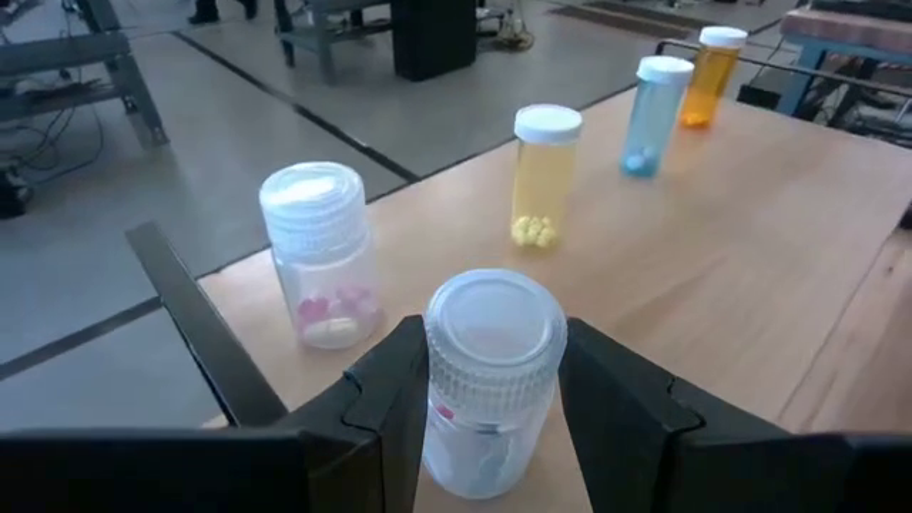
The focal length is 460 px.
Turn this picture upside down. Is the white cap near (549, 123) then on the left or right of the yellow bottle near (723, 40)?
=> Right.
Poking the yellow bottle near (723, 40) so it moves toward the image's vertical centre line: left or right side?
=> Right.
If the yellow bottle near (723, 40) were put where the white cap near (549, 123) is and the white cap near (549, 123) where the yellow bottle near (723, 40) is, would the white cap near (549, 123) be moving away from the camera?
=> Yes.
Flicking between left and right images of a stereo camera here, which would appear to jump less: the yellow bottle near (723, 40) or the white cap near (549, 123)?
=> The yellow bottle.
